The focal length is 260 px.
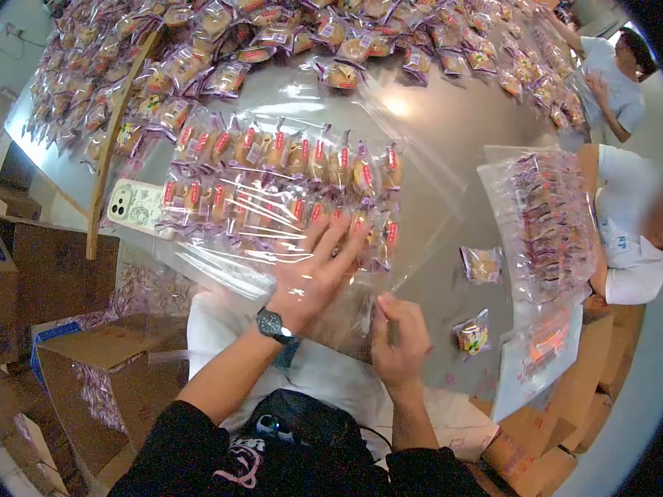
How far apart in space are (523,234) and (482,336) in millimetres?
250

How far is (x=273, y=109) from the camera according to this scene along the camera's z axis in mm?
363

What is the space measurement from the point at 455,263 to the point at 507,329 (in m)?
0.204

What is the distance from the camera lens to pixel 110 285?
0.847 metres

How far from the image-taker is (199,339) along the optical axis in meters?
0.444

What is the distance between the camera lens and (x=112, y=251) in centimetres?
86.2

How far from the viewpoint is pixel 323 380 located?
456mm

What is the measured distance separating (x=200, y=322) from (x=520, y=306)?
674 mm

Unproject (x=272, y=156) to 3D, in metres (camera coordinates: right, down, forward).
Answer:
(-0.078, -0.125, 0.324)

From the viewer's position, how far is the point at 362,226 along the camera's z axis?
327 mm

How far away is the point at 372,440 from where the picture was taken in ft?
1.317

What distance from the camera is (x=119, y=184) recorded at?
1.078ft

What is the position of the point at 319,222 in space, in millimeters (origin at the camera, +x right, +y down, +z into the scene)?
(-15, -34, 330)

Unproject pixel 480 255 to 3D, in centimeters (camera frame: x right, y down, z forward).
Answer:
(26.1, 1.3, 39.1)

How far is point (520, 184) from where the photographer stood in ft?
1.462
